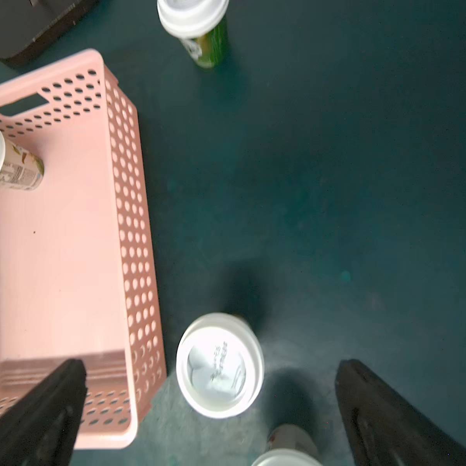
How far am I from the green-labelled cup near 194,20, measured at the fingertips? 28.6 centimetres
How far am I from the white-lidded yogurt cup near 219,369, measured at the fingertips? 12.1 centimetres
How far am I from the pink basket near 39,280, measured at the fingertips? 33.6 centimetres
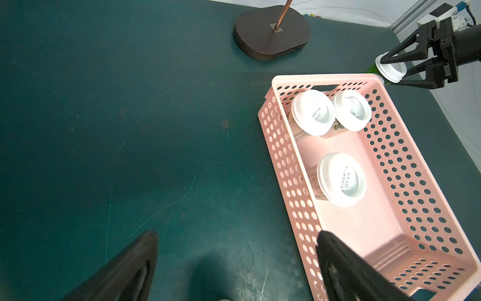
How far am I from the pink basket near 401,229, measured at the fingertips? 40.5 centimetres
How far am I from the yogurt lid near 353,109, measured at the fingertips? 29.7 centimetres
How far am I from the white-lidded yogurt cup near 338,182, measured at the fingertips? 19.8 centimetres
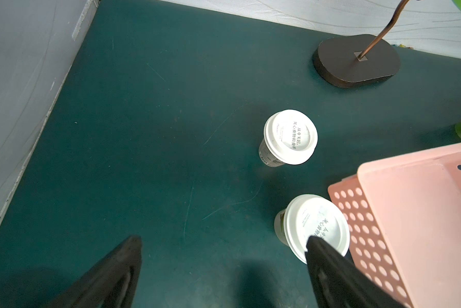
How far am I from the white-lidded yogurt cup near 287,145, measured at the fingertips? 17.4 centimetres
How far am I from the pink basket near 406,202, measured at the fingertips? 37.4 centimetres
